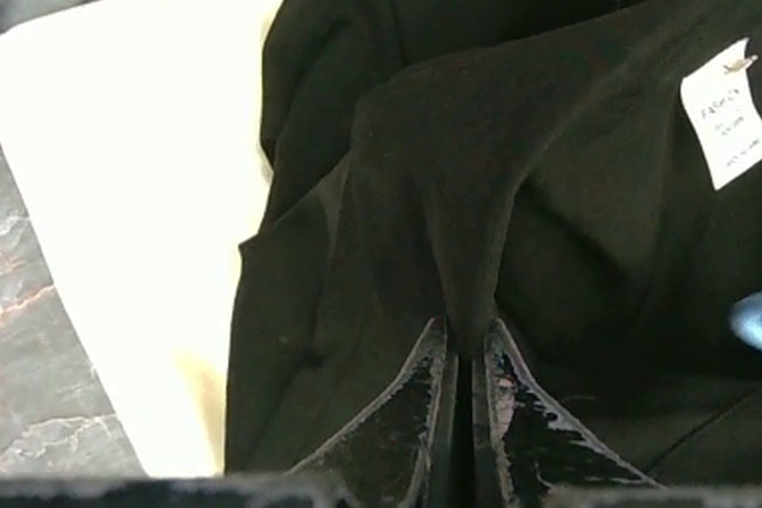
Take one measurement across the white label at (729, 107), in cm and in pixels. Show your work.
Real span ≈ 3.4 cm
Edges: (711, 59), (751, 165)
Apparent span = √((751 − 711)² + (165 − 59)²) = 113 px
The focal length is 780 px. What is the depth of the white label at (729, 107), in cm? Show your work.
Distance = focal length × real span ÷ apparent span = 780 × 3.4 ÷ 113 = 23.5 cm
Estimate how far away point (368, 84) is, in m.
0.255
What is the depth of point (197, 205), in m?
0.290
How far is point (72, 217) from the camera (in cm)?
28.2
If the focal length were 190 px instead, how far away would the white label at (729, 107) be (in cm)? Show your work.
Distance = focal length × real span ÷ apparent span = 190 × 3.4 ÷ 113 = 5.7 cm
